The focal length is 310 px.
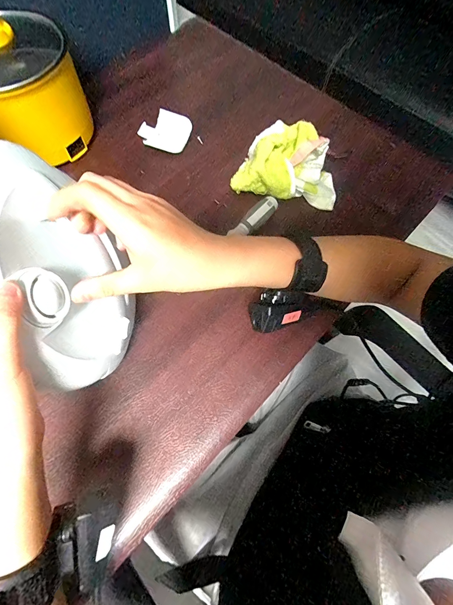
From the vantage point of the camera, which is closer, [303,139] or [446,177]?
[446,177]

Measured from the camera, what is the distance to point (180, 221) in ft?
0.826

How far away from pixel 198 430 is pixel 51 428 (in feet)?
0.515

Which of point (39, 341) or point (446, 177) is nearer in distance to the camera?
point (39, 341)

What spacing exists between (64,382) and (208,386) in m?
0.155

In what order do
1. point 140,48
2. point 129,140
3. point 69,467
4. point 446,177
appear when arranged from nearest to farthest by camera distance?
1. point 69,467
2. point 446,177
3. point 140,48
4. point 129,140

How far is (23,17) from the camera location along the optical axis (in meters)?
0.410

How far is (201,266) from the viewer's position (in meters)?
0.250

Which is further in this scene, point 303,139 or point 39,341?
point 303,139

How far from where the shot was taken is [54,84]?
415mm

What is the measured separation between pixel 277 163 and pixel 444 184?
0.204 metres

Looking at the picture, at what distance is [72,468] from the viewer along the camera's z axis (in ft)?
1.036

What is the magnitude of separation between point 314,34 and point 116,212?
1.021ft

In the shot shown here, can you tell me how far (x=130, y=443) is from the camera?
328mm

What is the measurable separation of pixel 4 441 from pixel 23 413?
0.057 feet

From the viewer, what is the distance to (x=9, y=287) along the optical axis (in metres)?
0.199

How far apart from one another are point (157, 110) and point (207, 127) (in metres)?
0.086

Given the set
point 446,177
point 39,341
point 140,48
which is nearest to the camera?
point 39,341

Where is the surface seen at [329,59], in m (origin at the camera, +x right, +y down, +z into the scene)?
(0.112, -0.265, 0.335)

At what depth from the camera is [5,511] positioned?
186 millimetres

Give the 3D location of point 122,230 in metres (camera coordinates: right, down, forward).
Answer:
(-0.076, -0.052, 0.223)

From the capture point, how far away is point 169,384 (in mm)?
351

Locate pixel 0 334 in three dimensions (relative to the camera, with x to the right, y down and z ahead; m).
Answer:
(-0.139, 0.020, 0.189)
